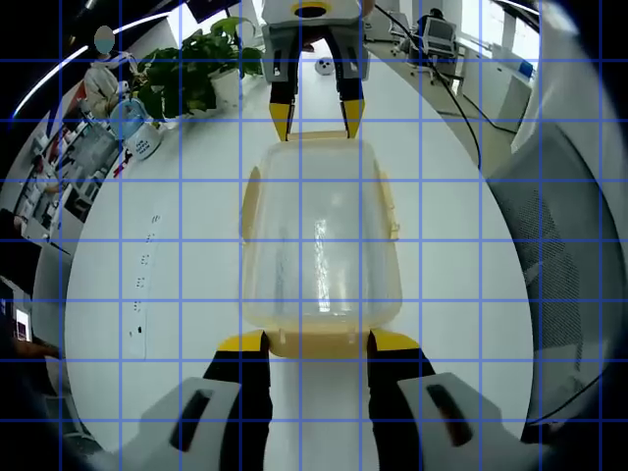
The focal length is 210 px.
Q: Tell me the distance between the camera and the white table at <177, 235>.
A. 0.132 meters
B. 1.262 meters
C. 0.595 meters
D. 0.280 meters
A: D
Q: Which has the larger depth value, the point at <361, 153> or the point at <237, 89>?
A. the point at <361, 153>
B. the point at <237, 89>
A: B
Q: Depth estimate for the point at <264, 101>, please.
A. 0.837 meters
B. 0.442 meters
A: B
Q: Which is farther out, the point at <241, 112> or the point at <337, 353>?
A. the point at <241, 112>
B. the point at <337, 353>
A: A
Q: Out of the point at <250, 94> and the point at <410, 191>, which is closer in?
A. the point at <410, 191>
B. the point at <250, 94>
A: A
